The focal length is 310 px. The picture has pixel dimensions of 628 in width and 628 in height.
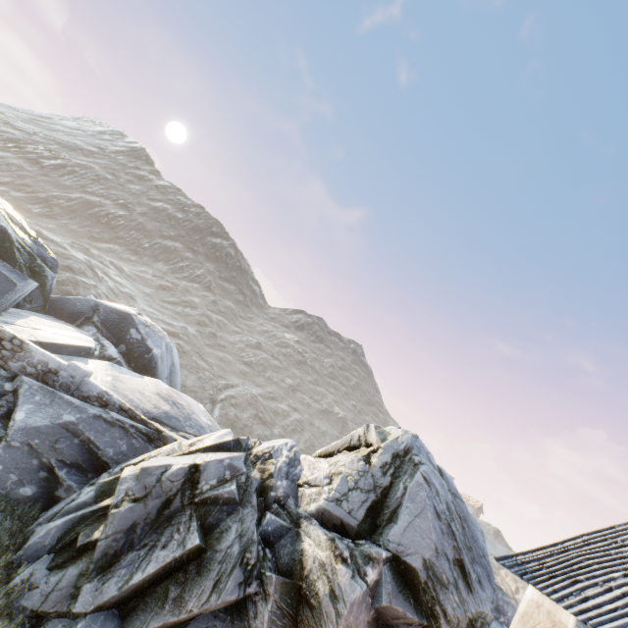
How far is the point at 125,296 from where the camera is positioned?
44562mm

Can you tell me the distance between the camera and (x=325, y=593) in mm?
6043

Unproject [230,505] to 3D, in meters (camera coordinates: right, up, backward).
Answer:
(-2.03, -4.64, -7.60)

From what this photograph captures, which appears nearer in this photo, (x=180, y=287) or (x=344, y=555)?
(x=344, y=555)

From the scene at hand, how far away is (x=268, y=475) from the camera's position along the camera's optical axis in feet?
27.8

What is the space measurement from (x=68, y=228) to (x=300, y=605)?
263ft

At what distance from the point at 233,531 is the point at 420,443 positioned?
6097 millimetres

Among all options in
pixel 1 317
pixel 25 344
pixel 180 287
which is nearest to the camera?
pixel 25 344

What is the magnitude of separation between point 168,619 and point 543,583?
8081 millimetres

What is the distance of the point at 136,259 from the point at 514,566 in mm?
80360

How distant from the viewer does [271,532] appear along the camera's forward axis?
7.34m

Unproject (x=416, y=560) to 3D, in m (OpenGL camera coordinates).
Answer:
(2.15, -5.18, -6.59)

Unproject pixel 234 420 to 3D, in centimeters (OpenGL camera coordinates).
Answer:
(-927, -1234, -3641)

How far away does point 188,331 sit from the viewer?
163 ft

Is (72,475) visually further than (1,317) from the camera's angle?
No

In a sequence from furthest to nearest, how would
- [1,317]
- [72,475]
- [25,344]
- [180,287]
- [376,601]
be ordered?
[180,287] → [1,317] → [25,344] → [72,475] → [376,601]

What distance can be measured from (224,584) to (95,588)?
2.49m

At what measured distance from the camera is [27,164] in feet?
225

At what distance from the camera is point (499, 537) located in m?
69.8

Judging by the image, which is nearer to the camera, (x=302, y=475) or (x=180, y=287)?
(x=302, y=475)

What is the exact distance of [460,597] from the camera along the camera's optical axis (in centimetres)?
656

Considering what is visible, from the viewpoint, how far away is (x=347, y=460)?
8422 mm

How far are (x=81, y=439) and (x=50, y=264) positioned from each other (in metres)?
13.3
